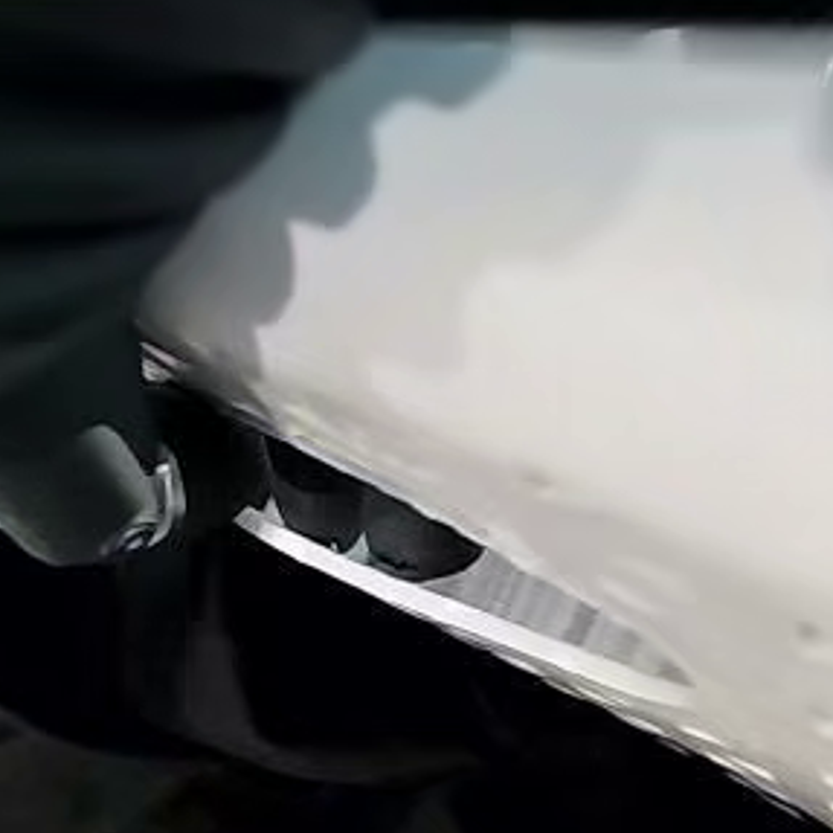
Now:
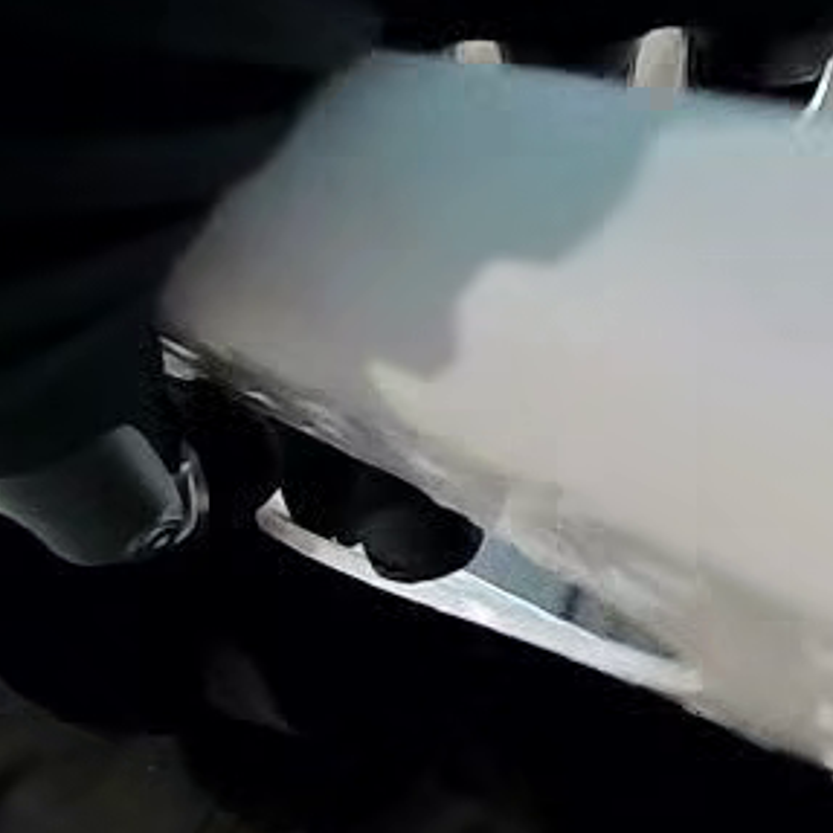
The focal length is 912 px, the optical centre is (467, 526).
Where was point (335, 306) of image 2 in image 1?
moved
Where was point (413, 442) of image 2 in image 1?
on the gripper
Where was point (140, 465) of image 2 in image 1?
on the gripper
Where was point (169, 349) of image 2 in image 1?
on the gripper
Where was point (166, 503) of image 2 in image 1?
on the gripper
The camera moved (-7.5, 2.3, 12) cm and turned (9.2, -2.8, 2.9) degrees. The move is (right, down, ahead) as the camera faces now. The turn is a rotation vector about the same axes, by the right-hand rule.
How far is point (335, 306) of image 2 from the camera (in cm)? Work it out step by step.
In image 1: it moved, so can't triangulate
Estimated depth ~ 6.4 cm
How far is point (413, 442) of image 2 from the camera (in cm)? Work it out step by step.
In image 1: it moves with the camera, so can't triangulate
Estimated depth ~ 7.0 cm
